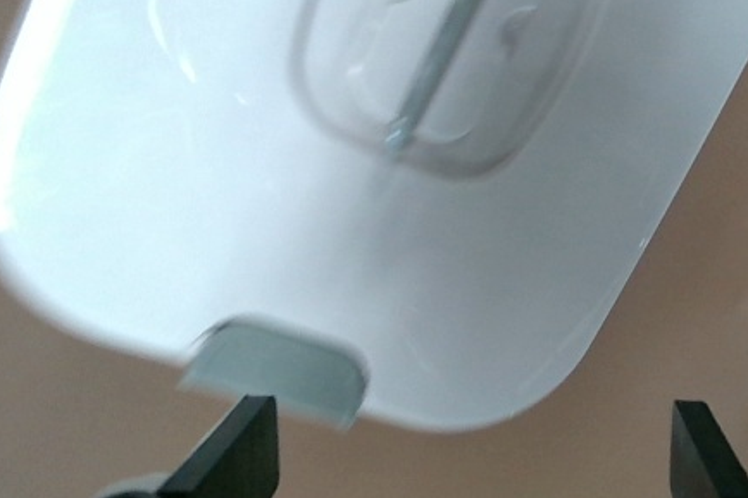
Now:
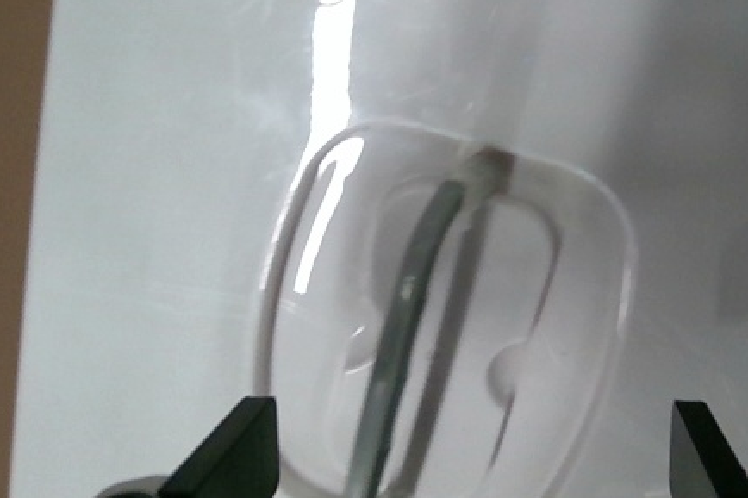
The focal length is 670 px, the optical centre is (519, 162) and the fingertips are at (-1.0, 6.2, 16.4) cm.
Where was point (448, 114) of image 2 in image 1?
out of view
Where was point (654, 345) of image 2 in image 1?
[618, 30]
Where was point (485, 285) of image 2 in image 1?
out of view
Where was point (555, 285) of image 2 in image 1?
out of view
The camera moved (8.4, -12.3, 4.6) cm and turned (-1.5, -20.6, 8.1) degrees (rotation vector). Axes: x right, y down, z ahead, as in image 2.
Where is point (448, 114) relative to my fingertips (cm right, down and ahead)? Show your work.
In image 1: out of view, so can't triangulate
Depth: about 17.5 cm
Right of the camera = (x - centre x) * depth / focal length = (448 - 519) * 17.5 / 670 = -1.9 cm
Down from the camera = (y - centre y) * depth / focal length = (114 - 162) * 17.5 / 670 = -1.3 cm
From the fingertips = (right, down, depth) - fingertips = (-1.9, -1.3, 17.5) - (-1.0, 6.2, 16.4) = (-0.9, -7.5, 1.1) cm
Would closing now pinch that exact spot? no
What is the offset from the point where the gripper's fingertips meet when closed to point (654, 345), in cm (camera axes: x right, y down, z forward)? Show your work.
In image 1: (618, 30)
Lens distortion: small
With the camera's turn undone = (618, 30) rotated by (1.5, 20.6, -8.1) degrees = (866, -39)
Parallax in y = -39 - 345 = -384 px
Pixels from centre = -39 - 162 = -201 px
Depth = (focal length * move down - pixels from centre * move ahead) / parallax = (670 * (-12.3) - (-201) * 4.6) / (-384) = (-8241 - (-924.6)) / (-384) = -7316.4 / (-384) = 19.1 cm
Right of the camera = (x - centre x) * depth / focal length = (654 - 519) * 19.1 / 670 = 3.8 cm
Down from the camera = (y - centre y) * depth / focal length = (345 - 162) * 19.1 / 670 = 5.2 cm
From the fingertips = (right, down, depth) - fingertips = (3.8, 5.2, 19.1) - (-1.0, 6.2, 16.4) = (4.8, -1.0, 2.7) cm
Would closing now pinch that exact spot? no
